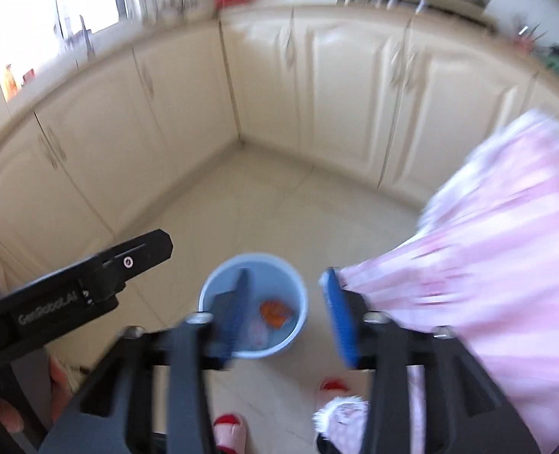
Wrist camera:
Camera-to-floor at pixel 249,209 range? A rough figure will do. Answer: Its depth is about 102 cm.
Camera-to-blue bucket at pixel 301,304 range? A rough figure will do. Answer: Its depth is about 48 cm.
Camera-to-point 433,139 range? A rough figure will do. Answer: Its depth is about 60 cm.
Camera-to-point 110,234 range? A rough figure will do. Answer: Its depth is about 86 cm.
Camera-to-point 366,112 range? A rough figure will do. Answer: Its depth is about 70 cm.
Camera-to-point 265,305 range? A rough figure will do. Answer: Its depth is about 67 cm.
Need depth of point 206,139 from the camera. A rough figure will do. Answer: Somewhere near 109 cm.
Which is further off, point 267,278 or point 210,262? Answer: Point 210,262 is farther.
